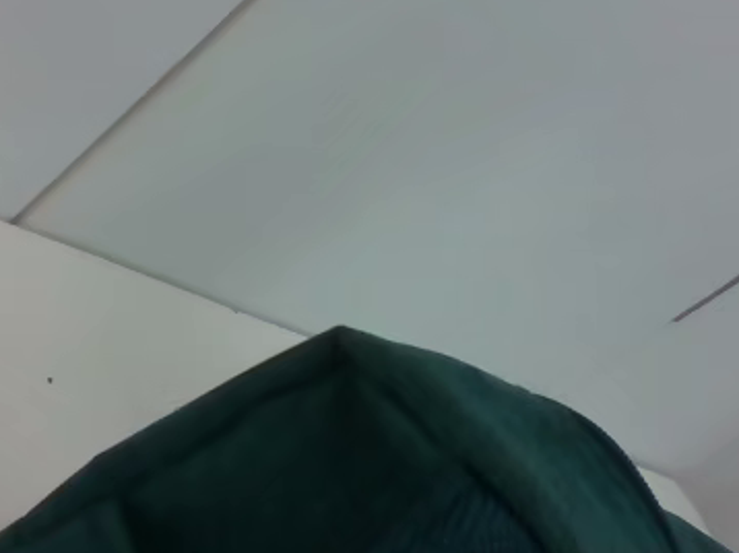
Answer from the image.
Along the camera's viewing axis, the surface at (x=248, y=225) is 0.497 metres out.
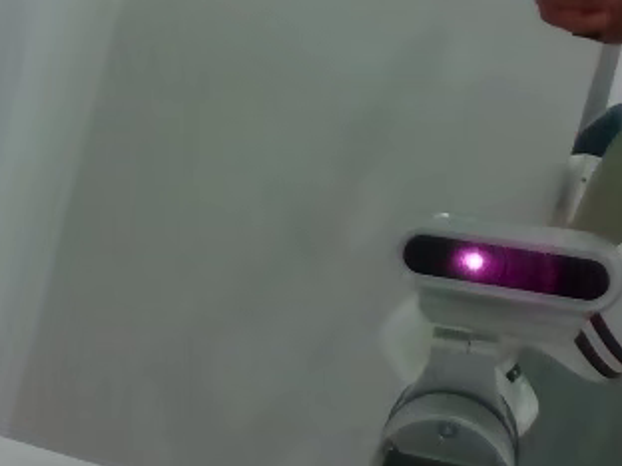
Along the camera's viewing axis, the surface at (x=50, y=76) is 1.419 metres out.
